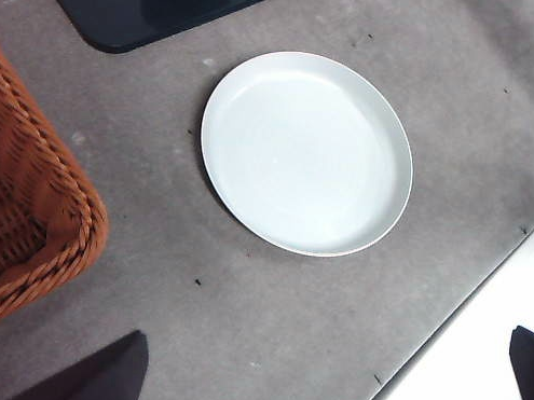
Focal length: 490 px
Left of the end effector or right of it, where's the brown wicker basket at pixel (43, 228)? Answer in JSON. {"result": "left"}
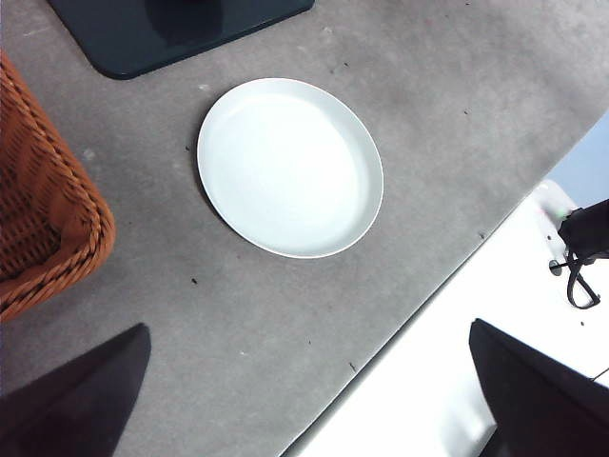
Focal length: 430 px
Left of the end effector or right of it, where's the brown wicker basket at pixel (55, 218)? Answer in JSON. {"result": "left"}
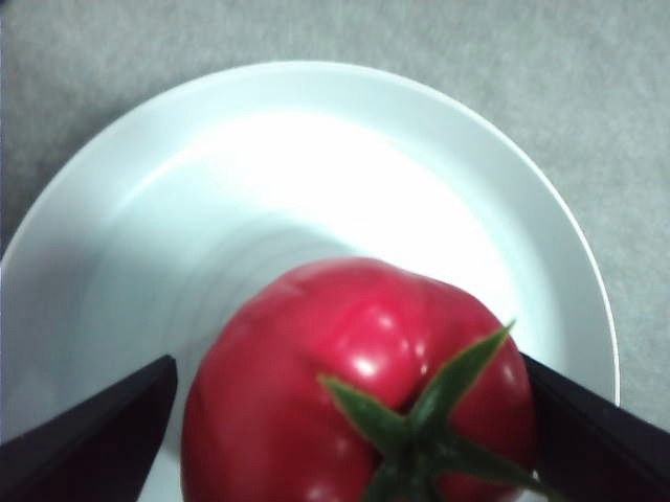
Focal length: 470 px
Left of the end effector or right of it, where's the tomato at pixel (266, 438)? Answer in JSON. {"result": "left"}
